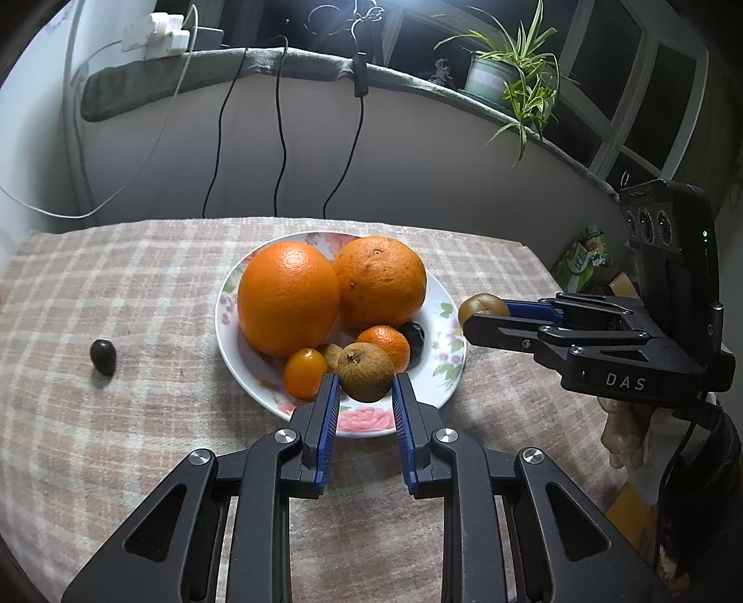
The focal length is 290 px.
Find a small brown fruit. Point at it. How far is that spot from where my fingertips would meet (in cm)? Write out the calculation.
Where the fingertips would meet: at (365, 382), depth ≈ 13.1 cm
Small brown fruit: at (365, 365), depth ≈ 11.7 cm
Ahead = object depth - fingertip depth = 11.7 - 13.1 = -1.4 cm
Right of the fingertips ≈ 0.0 cm
Down from the fingertips ≈ -1.1 cm
Straight-line distance = √(ahead² + right² + down²) = √((-1.4)² + 0.0² + (-1.1)²) = 1.8 cm
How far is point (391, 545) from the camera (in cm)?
12.0
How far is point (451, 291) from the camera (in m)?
0.293
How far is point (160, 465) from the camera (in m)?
0.115
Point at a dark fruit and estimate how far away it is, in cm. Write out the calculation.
Pixel: (416, 336)
Edges: (409, 322), (419, 361)
Apparent span = √((419 - 409)² + (361 - 322)²) = 40 px
Physical span ≈ 3.0 cm
Depth = focal length × physical span / apparent span = 290 × 3.0 / 40 = 21.8 cm
